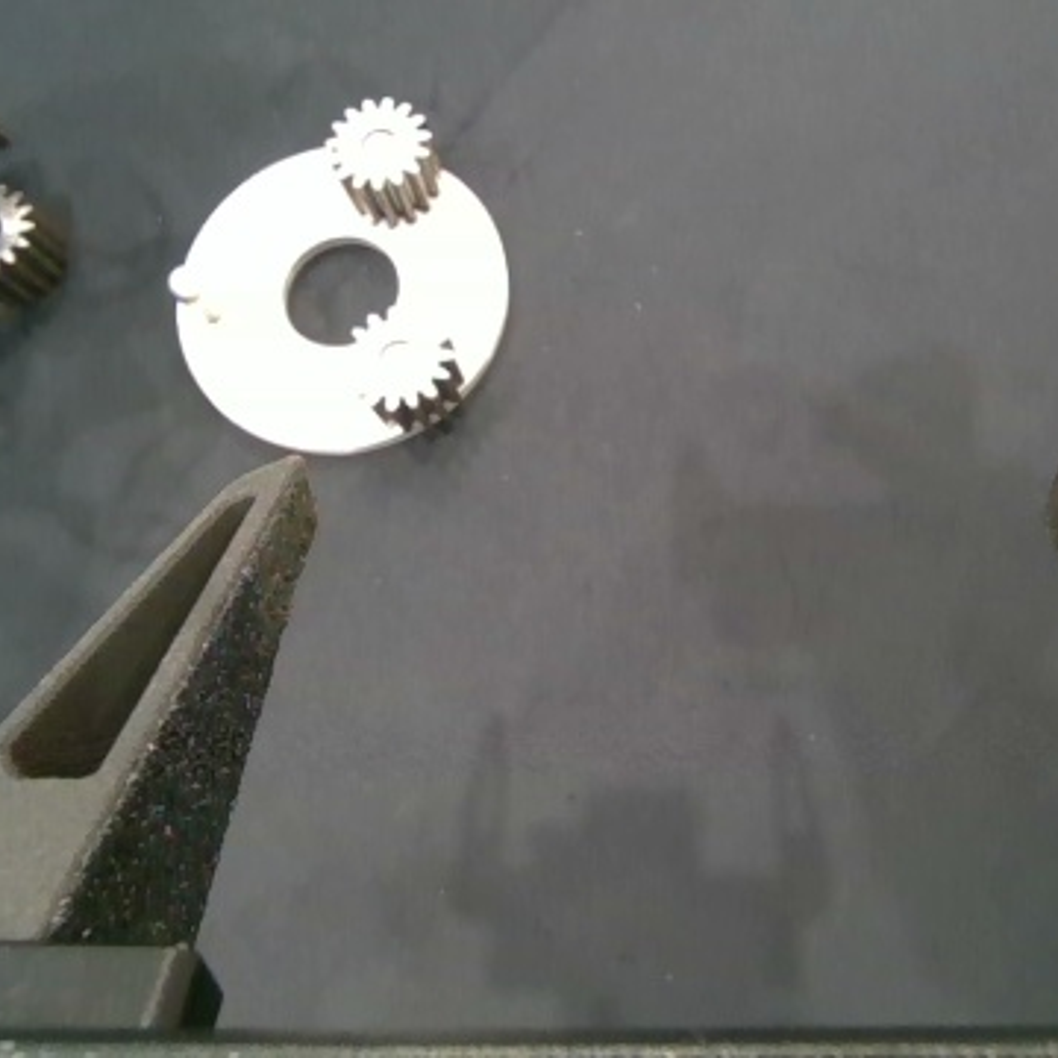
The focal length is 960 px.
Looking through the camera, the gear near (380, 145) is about 14.8 inches away.
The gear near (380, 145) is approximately 1.5 inches in width.
